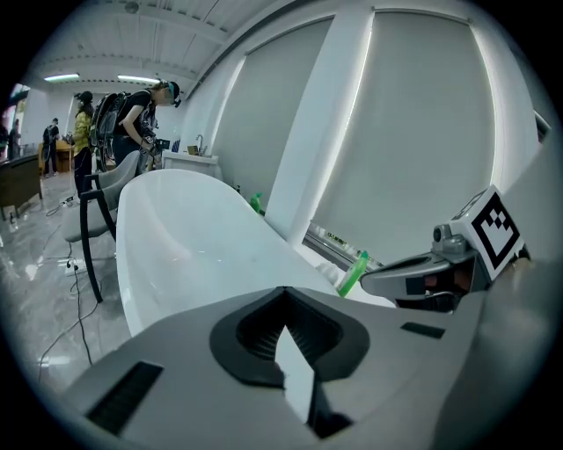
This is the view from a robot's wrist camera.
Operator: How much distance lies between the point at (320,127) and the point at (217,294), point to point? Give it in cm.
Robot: It's about 98.1 centimetres.
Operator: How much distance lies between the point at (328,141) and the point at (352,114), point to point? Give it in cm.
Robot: It's about 24.6 centimetres.
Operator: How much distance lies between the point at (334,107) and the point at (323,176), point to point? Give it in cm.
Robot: It's about 32.5 centimetres.
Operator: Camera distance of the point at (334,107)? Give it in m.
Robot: 0.448 metres or so.
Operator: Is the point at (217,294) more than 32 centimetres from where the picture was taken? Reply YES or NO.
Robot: YES
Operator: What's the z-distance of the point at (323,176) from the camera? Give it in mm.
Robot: About 627 millimetres.
